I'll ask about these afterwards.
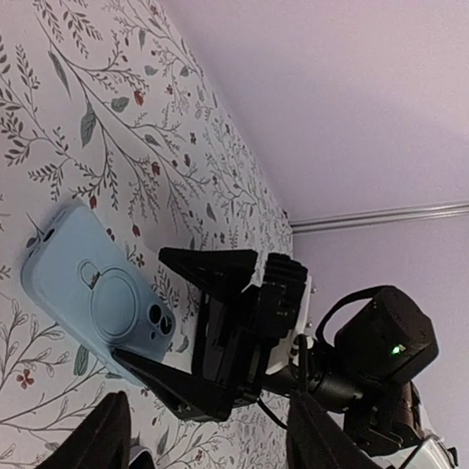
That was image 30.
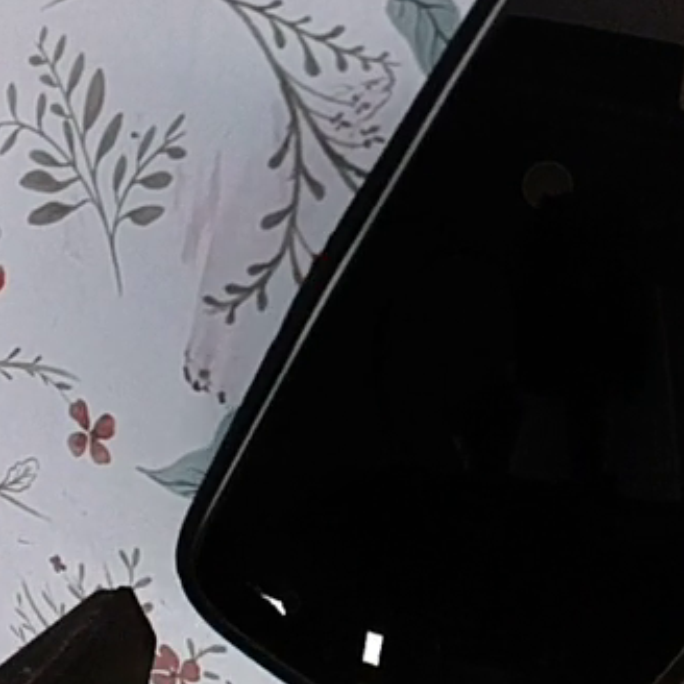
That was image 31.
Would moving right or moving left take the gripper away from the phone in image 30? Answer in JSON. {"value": "right"}
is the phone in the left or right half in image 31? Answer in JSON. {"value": "right"}
